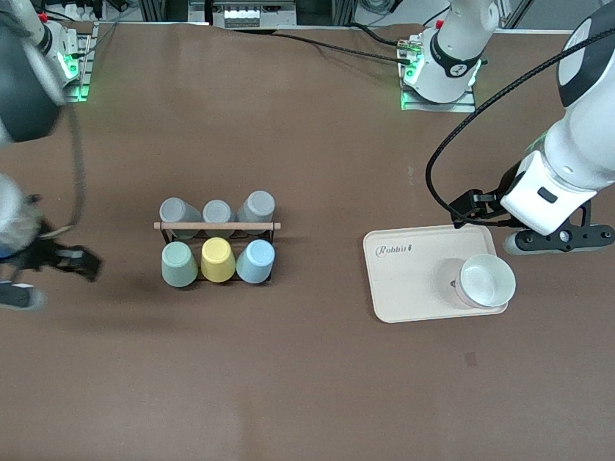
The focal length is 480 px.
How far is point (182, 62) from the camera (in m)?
1.292
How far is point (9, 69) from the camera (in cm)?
46.3
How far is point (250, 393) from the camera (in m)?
1.024
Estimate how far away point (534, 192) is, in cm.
52.6
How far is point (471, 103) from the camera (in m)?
1.263
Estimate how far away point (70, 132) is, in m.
1.236
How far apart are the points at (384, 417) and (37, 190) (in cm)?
96.6
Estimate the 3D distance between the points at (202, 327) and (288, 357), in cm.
20.1
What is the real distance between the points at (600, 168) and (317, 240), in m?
0.689
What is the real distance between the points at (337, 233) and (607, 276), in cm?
62.6
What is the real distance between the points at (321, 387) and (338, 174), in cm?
52.3
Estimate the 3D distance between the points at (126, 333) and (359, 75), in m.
0.907
